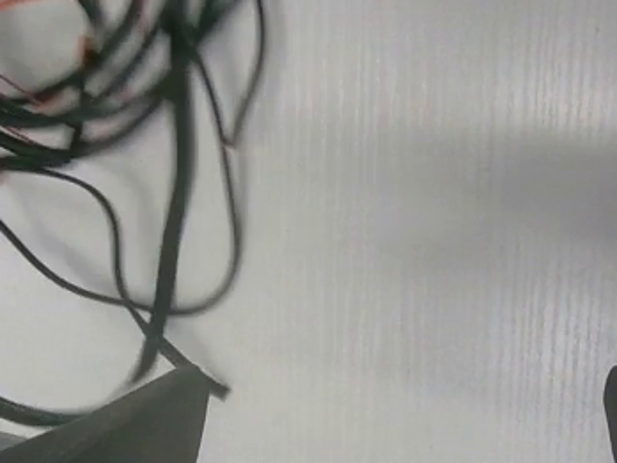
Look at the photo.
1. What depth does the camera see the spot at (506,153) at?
Around 228 mm
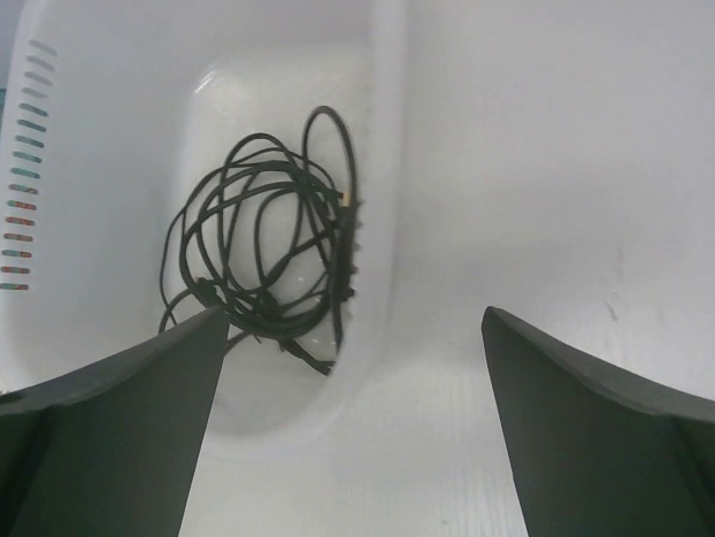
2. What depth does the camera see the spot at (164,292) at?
Around 436 mm
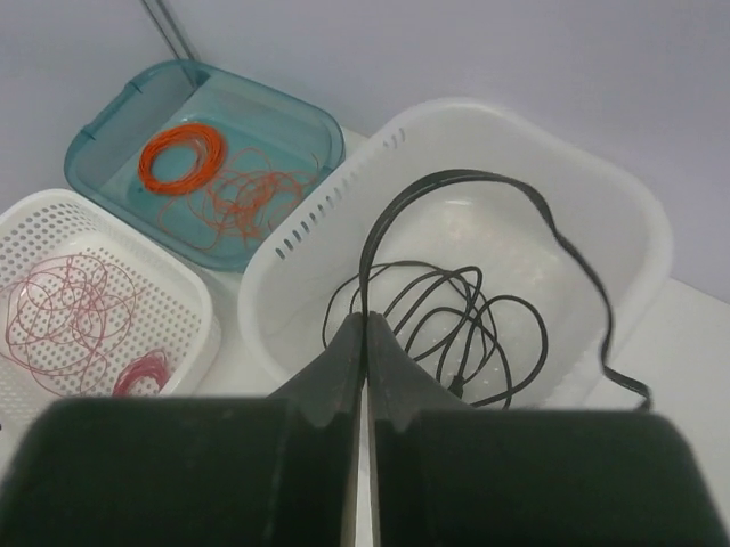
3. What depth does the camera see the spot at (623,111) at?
Around 374 mm
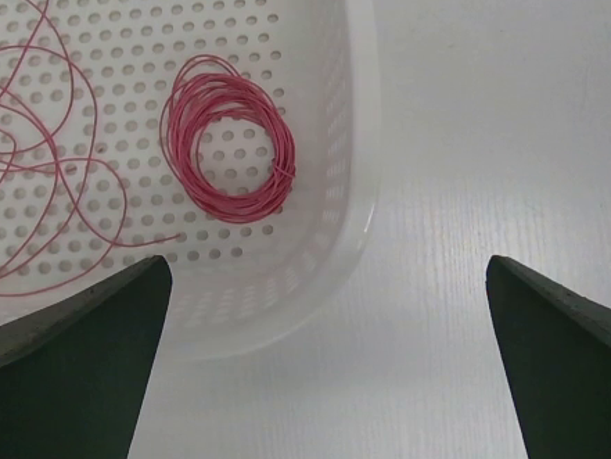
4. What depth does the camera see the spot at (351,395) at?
Around 294 mm
